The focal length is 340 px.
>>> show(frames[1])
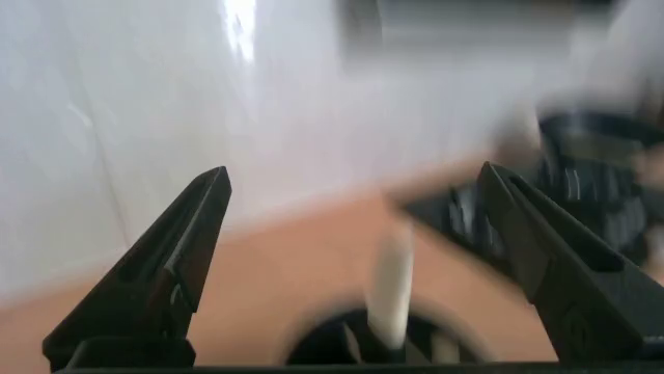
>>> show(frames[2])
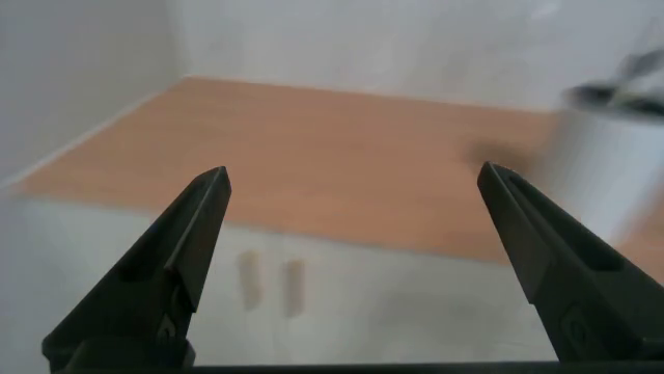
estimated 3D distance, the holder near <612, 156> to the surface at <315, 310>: 55 cm
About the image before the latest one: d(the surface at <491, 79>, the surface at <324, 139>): 51 cm
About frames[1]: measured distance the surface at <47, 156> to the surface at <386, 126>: 63 cm
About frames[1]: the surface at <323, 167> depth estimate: 74 cm
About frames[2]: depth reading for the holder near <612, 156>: 42 cm
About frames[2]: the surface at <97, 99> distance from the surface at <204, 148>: 26 cm
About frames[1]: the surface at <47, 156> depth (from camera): 45 cm
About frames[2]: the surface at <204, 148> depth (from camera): 61 cm
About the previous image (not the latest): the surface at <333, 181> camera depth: 77 cm
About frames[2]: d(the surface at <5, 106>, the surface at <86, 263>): 33 cm
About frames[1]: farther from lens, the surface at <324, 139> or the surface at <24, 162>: the surface at <324, 139>
